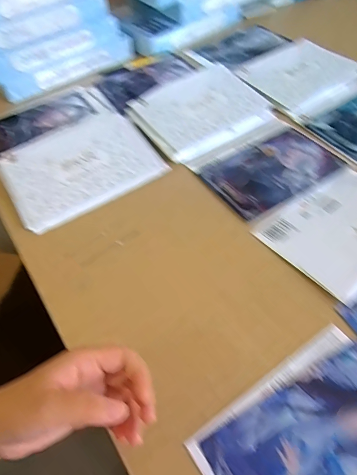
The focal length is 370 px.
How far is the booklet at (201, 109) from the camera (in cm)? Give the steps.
Edges: (148, 136), (252, 89)
True span ~ 17.0 cm
Span in pixels = sqrt((252 - 148)**2 + (136 - 89)**2) = 114 px
Depth = focal length * true span / span in pixels = 370 * 17.0 / 114 = 55.2 cm
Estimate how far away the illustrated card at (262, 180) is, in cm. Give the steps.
Edges: (199, 175), (343, 164)
True span ~ 19.2 cm
Span in pixels = sqrt((343 - 199)**2 + (175 - 164)**2) = 144 px
Depth = focal length * true span / span in pixels = 370 * 19.2 / 144 = 49.3 cm
